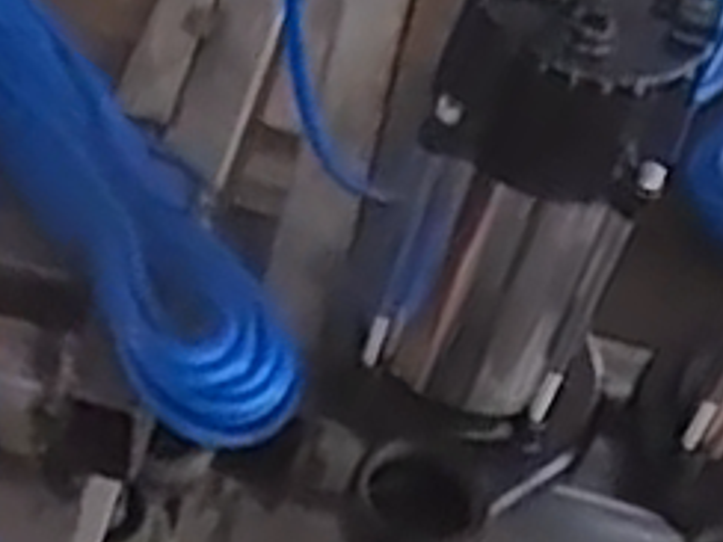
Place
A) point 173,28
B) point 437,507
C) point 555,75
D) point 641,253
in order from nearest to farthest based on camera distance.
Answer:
point 555,75, point 437,507, point 641,253, point 173,28

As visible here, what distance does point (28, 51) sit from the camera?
84.1 centimetres

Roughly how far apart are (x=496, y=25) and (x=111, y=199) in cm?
22.9

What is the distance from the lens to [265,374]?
0.750 metres

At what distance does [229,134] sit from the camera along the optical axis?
35.18 inches

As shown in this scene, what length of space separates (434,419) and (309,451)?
0.063m

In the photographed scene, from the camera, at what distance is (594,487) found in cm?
80.1

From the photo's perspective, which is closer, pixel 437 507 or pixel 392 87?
pixel 437 507

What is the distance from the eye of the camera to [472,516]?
28.92 inches

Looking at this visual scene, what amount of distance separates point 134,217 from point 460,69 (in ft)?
0.676

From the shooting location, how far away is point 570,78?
0.623 meters

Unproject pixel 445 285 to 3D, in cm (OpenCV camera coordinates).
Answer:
(3.3, 0.6, 73.8)

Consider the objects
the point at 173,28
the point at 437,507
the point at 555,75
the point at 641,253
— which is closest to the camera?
the point at 555,75

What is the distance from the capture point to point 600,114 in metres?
0.629

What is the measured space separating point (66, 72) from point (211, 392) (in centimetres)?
18.1

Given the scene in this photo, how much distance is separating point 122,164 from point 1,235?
2.46 inches

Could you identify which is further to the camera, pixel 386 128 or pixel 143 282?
pixel 386 128

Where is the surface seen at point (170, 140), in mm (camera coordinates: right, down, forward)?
(-93, -63, 894)

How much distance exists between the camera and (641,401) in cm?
80.0

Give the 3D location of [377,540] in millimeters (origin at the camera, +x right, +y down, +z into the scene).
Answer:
(6, 106, 733)

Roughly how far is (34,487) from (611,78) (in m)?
0.335

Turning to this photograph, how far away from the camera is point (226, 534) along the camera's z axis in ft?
5.478

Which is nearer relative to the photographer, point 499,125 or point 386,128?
point 499,125
